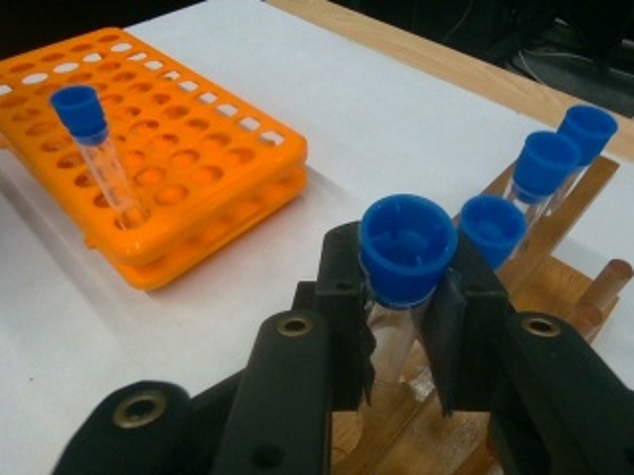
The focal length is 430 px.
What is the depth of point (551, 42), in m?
1.834
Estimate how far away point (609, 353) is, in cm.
21.9
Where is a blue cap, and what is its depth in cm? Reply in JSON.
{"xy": [407, 230], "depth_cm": 8.7}
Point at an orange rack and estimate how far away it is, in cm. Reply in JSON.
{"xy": [212, 157], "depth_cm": 24.6}
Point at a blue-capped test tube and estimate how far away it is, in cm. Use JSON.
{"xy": [74, 103], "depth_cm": 16.0}
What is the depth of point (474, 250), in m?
0.088
